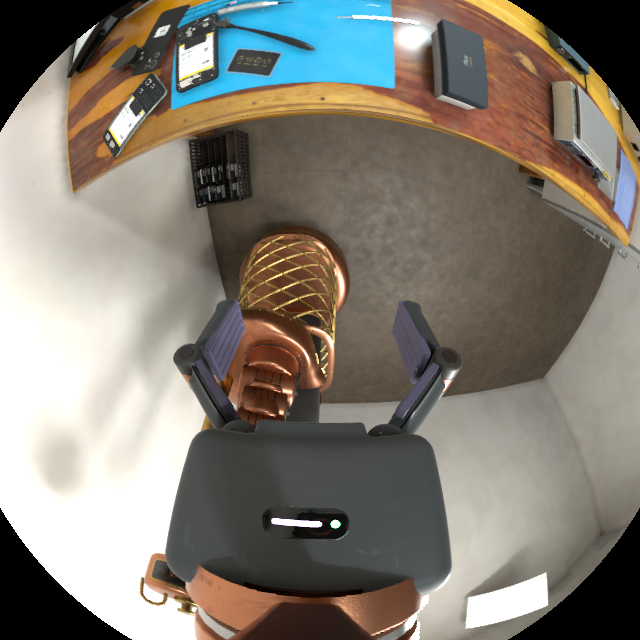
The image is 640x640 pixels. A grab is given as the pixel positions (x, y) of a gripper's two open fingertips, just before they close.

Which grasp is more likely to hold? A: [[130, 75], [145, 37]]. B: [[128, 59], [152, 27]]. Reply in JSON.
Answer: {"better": "A", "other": "finger_hits_object"}

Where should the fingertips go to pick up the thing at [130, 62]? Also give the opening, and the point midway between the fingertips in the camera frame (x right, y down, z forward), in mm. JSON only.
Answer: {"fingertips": [[117, 76], [146, 41]], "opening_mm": 87, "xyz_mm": [-344, -475, 78]}

